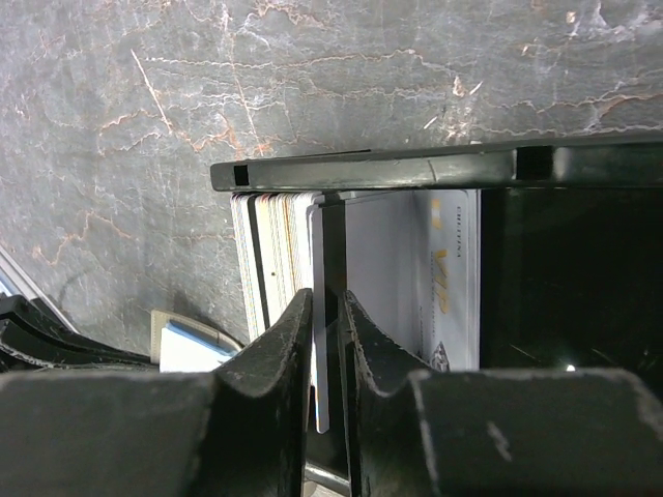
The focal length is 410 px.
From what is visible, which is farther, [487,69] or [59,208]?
[59,208]

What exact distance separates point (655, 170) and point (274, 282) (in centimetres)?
12.9

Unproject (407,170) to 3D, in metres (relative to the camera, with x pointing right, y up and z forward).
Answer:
(0.019, 0.019, 0.097)

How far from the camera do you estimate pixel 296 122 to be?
21.6 cm

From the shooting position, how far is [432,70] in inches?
6.62

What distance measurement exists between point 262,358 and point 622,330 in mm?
130

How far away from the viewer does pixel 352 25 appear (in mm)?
184

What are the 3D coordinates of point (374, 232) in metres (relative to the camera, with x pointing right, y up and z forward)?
(0.017, 0.007, 0.153)

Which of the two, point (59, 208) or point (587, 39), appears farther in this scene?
point (59, 208)

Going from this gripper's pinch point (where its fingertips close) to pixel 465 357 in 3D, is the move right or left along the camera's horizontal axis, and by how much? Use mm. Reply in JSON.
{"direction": "right", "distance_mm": 54}

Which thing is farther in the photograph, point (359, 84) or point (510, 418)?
point (359, 84)

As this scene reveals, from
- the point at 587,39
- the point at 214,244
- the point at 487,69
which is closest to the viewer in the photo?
the point at 587,39

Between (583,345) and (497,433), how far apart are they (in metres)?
0.145

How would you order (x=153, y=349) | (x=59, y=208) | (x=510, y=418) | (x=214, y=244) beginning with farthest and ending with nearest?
(x=59, y=208) → (x=153, y=349) → (x=214, y=244) → (x=510, y=418)

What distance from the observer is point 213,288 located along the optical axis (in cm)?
29.6

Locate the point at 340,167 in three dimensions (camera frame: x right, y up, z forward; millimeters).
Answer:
(3, 22, 110)

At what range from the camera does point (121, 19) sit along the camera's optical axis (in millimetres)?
286

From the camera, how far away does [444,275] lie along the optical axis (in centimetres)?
15.9

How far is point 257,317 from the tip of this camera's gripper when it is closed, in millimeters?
46

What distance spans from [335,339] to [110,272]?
0.326 m

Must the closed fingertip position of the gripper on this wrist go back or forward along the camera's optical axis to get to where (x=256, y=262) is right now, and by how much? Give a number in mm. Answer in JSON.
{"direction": "forward", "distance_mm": 21}

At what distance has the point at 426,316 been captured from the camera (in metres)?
0.175

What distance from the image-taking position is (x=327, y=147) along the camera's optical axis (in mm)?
208

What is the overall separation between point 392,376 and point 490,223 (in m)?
0.097

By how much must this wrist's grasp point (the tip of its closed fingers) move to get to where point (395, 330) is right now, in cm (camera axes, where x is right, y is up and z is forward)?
(3.0, -1.6, 2.2)

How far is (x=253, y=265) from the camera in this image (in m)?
0.173

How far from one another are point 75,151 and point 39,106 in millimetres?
72
